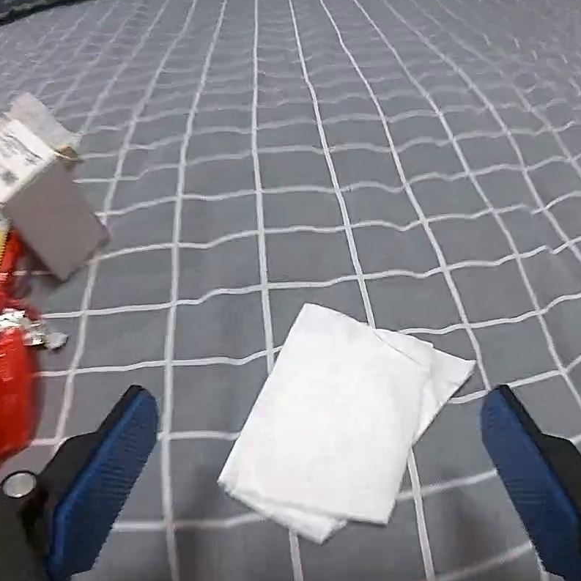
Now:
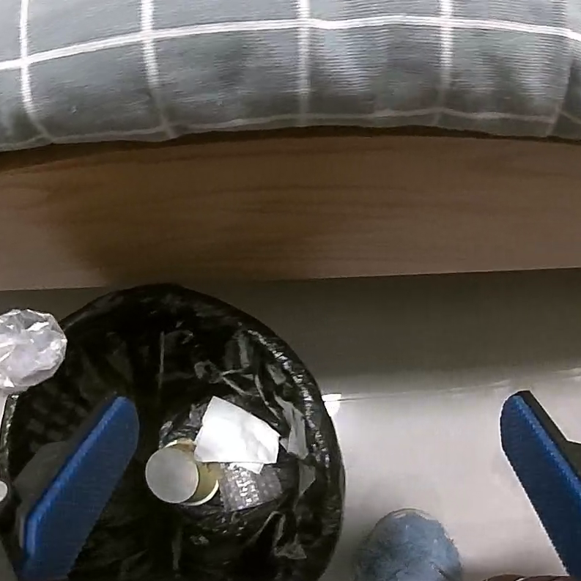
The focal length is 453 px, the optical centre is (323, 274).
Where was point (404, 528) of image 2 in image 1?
out of view
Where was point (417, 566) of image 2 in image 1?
out of view
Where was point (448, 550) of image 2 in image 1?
out of view
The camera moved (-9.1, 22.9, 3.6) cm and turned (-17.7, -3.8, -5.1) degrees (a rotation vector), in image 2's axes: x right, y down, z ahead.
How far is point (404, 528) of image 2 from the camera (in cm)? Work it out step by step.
Same point in image 1: out of view, so can't triangulate
Depth ≈ 46.3 cm
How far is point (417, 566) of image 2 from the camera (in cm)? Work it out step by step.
Same point in image 1: out of view, so can't triangulate
Depth ≈ 42.1 cm
